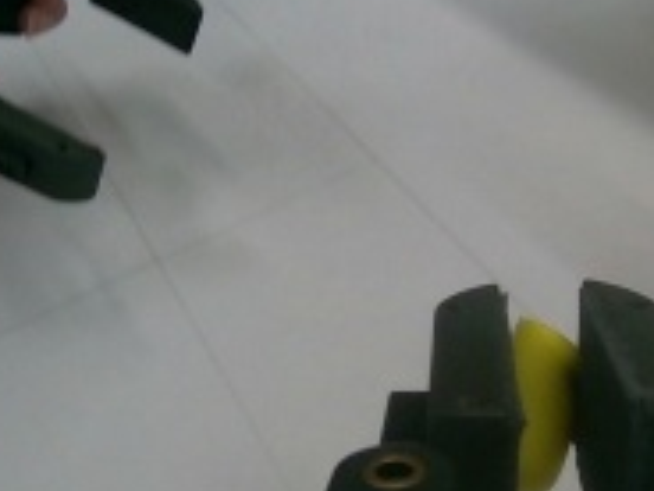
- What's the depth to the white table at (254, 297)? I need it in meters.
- It's roughly 0.276 meters from the lens.
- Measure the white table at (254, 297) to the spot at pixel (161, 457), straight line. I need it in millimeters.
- That's roughly 64 millimeters.
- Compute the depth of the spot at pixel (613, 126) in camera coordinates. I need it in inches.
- About 12.0 inches from the camera.
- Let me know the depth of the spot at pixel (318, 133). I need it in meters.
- Depth: 0.338 meters.
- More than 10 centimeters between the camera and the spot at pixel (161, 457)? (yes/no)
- yes
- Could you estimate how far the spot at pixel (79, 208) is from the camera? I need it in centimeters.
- It's about 33.0 centimeters away.
